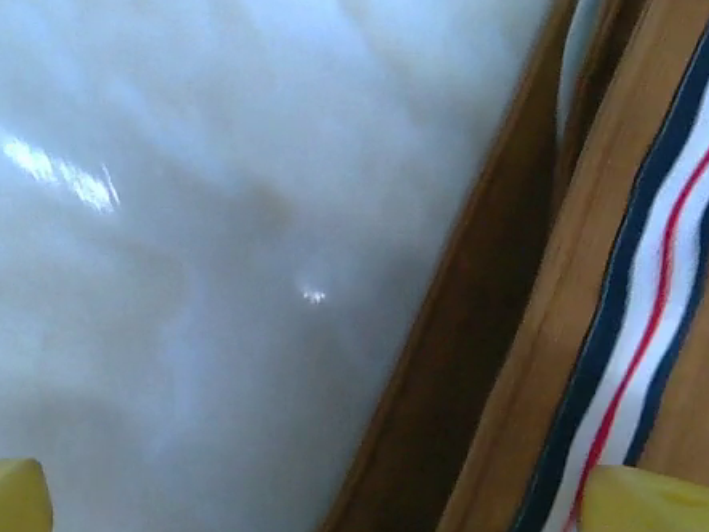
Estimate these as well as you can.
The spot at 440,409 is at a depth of 13.8 centimeters.
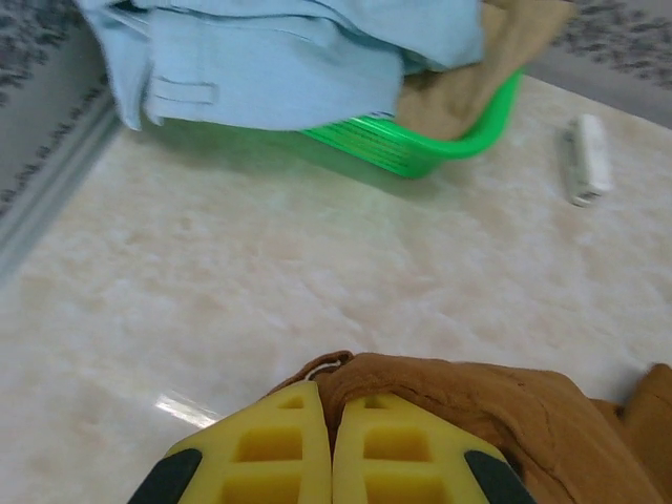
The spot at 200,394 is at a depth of 33.5 centimeters.
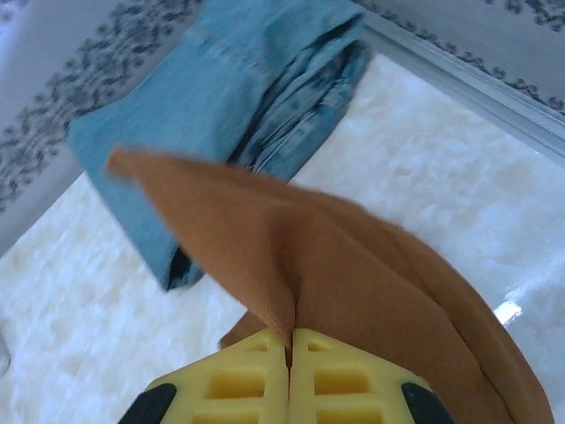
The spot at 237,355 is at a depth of 7.5 centimeters.
